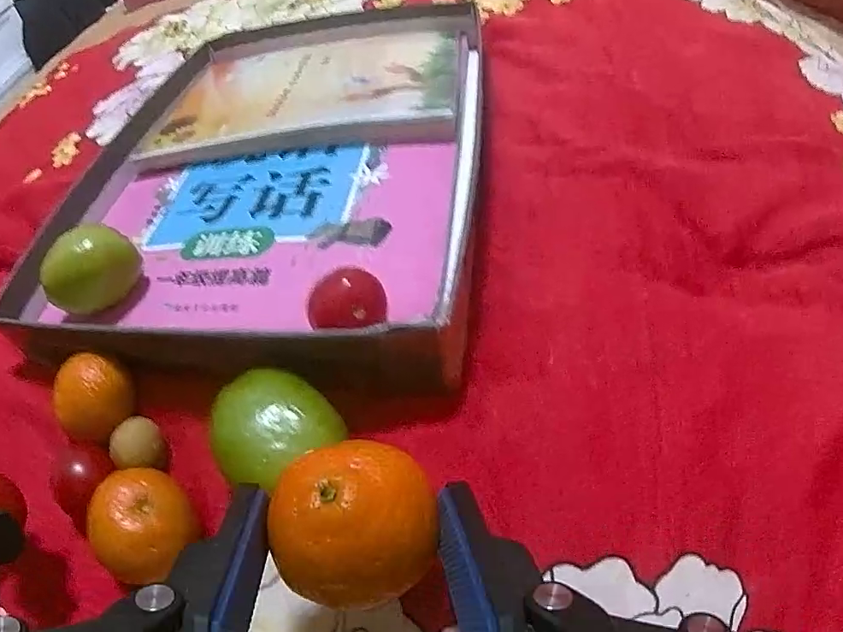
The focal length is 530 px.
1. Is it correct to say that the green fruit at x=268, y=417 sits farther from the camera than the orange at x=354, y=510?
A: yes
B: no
A
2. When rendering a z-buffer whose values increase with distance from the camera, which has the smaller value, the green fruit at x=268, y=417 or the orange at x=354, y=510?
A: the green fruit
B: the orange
B
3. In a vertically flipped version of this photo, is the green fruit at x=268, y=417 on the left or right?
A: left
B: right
A
